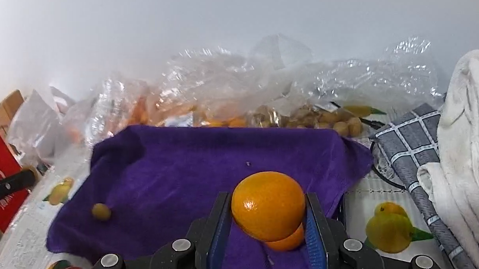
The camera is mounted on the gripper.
Which is true of the grey checked cloth at pixel <452, 242> compared with the orange at pixel <267, 203>: it is farther from the camera, or it is closer to the camera? Farther
Estimate the width of the orange at pixel <267, 203>: is it above 6.2 cm? True or false? False
Moving the orange at pixel <267, 203> horizontally to reach the grey checked cloth at pixel <452, 242>: right or left? Right
